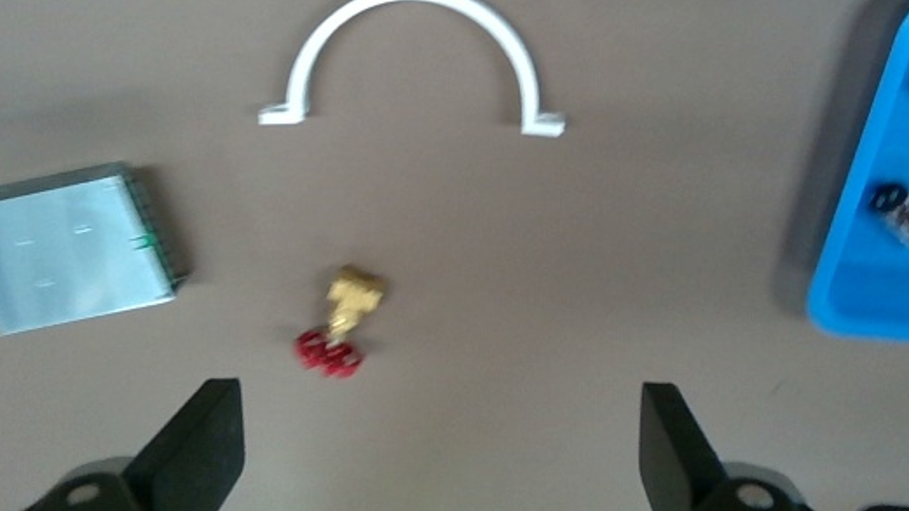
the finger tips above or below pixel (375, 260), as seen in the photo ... below
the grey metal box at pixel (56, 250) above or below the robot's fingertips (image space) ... above
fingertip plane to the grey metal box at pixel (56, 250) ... 289 mm
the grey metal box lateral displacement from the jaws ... left 280 mm
